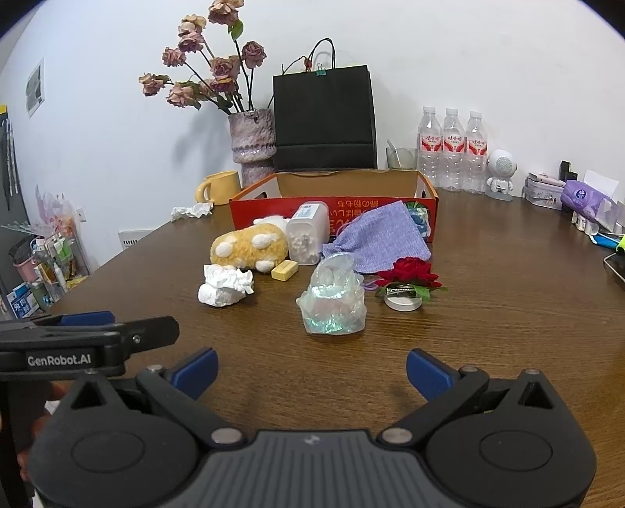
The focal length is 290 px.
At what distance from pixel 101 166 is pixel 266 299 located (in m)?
1.372

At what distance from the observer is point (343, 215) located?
427 millimetres

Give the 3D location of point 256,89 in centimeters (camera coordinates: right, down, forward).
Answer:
(-17.8, -59.2, 73.5)

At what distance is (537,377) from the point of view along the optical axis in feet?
0.231

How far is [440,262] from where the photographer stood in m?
0.369

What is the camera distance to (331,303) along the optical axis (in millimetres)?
239

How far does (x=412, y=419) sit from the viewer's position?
6.2 centimetres

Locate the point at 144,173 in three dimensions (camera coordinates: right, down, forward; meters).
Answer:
(-0.718, -0.460, 1.013)

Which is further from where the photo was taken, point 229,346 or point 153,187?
point 153,187

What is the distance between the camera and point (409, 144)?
2.328ft

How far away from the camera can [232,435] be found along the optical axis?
0.184 ft

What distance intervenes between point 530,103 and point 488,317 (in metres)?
0.716

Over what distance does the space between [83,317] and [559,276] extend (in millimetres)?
569

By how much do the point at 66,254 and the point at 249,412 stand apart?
6.103 feet

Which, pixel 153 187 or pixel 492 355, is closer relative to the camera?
pixel 492 355

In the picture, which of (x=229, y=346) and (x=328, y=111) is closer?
(x=229, y=346)

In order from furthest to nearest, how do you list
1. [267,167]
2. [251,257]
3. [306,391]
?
[267,167] → [251,257] → [306,391]

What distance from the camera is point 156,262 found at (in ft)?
1.509

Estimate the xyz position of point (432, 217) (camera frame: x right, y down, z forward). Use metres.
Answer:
(0.174, -0.096, 0.398)

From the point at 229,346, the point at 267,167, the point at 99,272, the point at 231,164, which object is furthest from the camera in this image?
the point at 231,164

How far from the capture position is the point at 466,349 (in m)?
0.232

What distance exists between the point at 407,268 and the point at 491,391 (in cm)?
20.5

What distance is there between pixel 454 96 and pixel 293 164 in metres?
0.486
